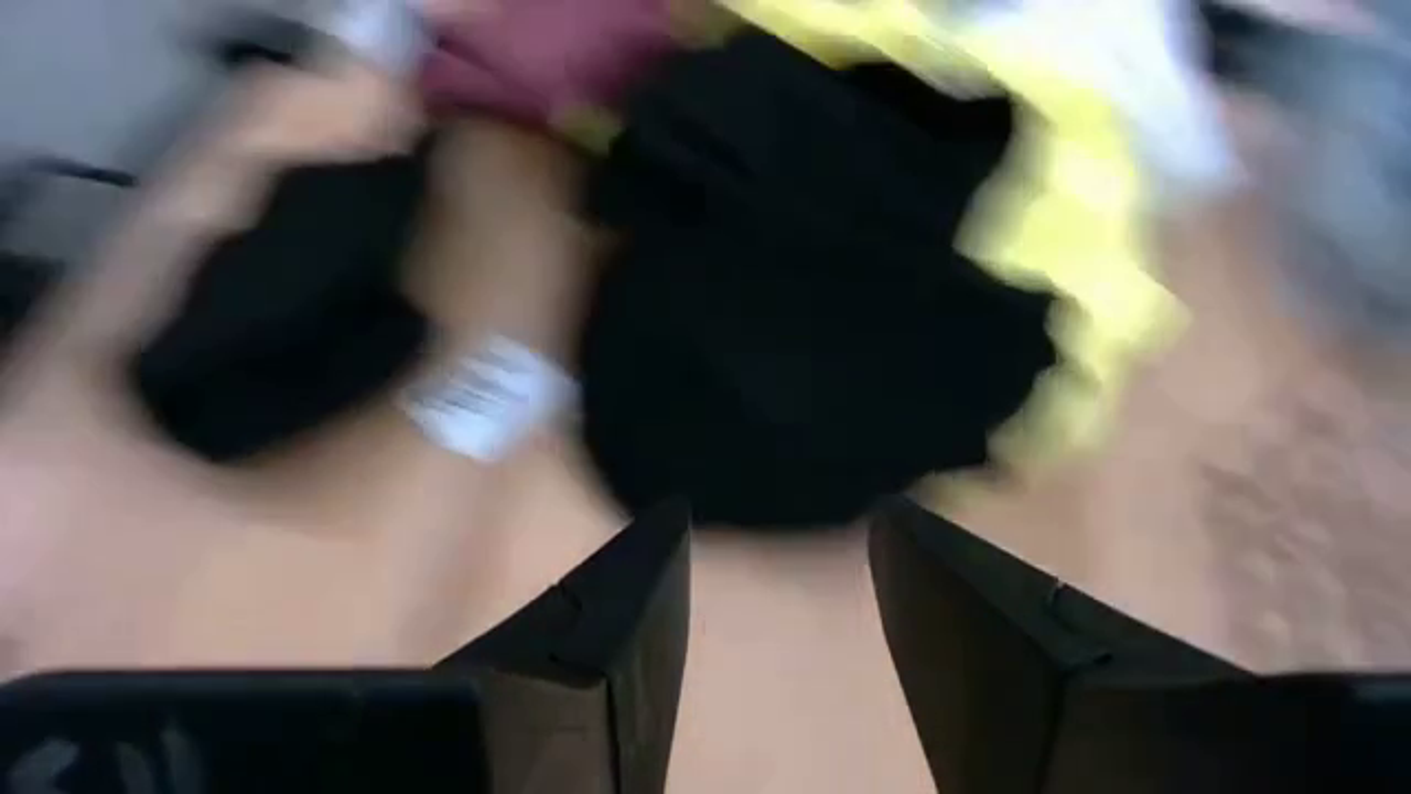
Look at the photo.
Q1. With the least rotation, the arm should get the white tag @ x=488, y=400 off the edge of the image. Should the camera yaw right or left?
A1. right

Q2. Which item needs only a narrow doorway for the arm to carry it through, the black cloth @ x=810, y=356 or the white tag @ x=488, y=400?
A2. the white tag

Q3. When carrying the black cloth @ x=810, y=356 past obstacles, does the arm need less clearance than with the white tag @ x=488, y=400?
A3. no

